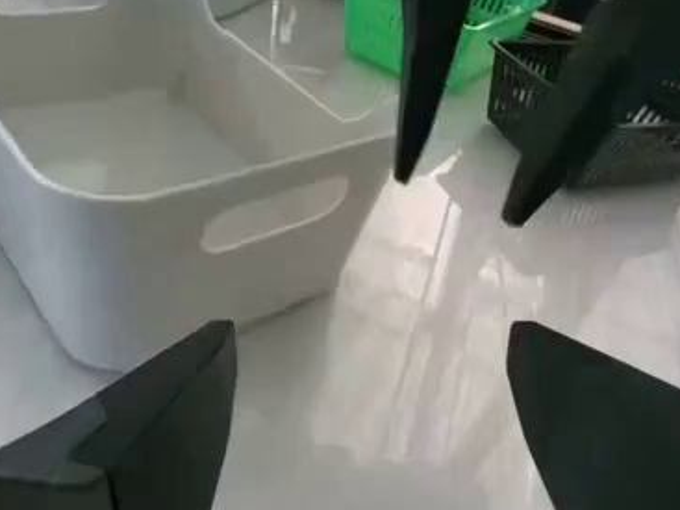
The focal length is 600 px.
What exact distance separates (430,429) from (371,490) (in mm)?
35

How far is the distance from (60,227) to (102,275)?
0.061ft

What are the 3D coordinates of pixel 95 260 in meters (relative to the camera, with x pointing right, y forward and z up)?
(-0.068, 0.165, -0.002)

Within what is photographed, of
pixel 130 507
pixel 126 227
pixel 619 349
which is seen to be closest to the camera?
pixel 130 507

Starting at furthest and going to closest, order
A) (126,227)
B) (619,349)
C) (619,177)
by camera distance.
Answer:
1. (619,177)
2. (619,349)
3. (126,227)

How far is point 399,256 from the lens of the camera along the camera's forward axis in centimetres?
29.0

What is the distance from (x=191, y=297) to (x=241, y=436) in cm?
5.0

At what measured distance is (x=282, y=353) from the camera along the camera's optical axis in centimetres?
23.0

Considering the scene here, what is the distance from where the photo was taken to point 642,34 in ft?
0.466

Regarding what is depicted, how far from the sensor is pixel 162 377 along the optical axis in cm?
8.0

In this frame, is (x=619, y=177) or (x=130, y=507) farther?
(x=619, y=177)

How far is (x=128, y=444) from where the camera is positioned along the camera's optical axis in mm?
62

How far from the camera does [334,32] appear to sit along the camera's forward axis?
484 millimetres

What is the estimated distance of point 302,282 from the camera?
23.6 cm

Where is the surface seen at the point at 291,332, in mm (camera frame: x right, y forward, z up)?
(-19, 239, -31)

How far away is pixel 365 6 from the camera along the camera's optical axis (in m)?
0.429

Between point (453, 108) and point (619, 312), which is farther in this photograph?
point (453, 108)

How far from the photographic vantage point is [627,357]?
27.5 centimetres

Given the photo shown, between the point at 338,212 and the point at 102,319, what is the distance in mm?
86

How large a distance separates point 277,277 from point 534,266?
0.502 feet

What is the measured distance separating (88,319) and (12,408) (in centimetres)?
4.0

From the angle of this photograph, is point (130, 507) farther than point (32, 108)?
No

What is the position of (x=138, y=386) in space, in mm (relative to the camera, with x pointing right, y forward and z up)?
(-26, 78, -17)
